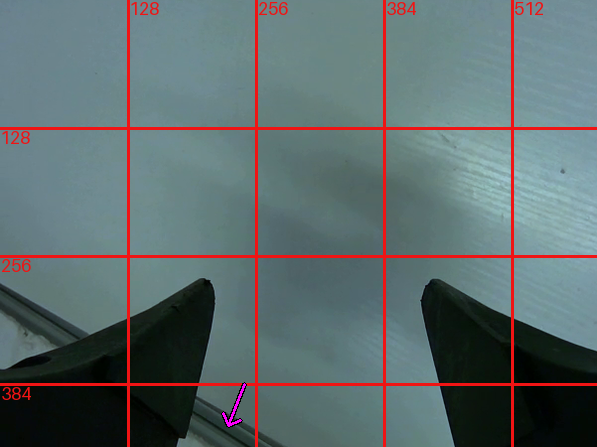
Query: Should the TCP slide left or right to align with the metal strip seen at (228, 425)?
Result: Left
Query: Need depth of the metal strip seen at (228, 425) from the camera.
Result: 283 mm
